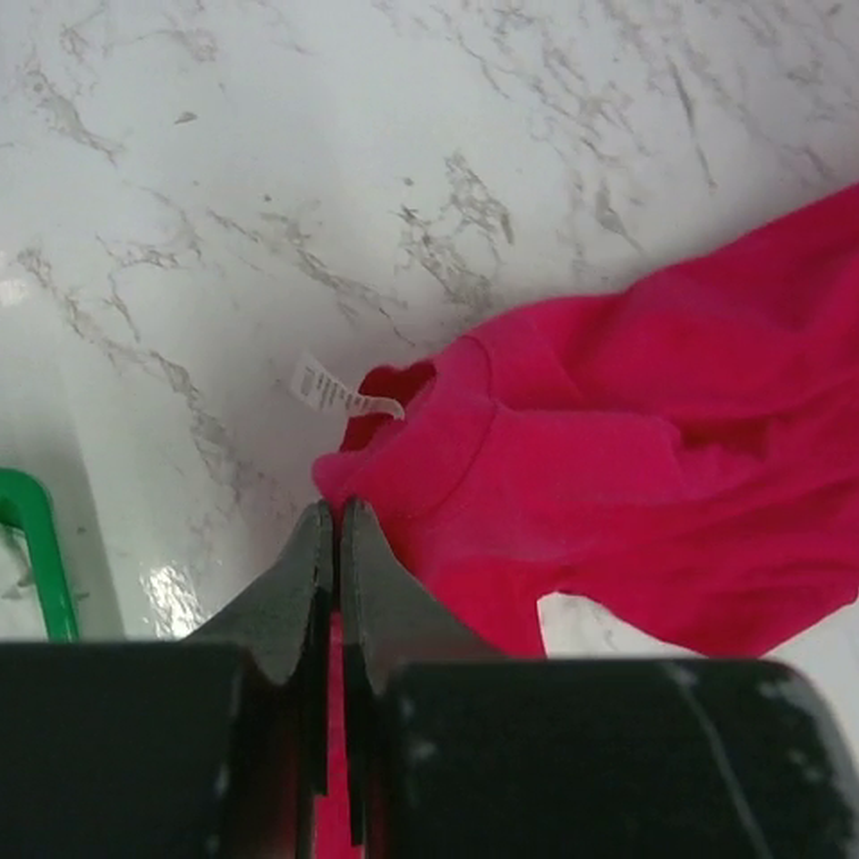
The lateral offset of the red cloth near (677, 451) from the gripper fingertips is 17.0 cm right.
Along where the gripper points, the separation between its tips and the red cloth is 13.7 cm.
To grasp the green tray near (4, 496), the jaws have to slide left.
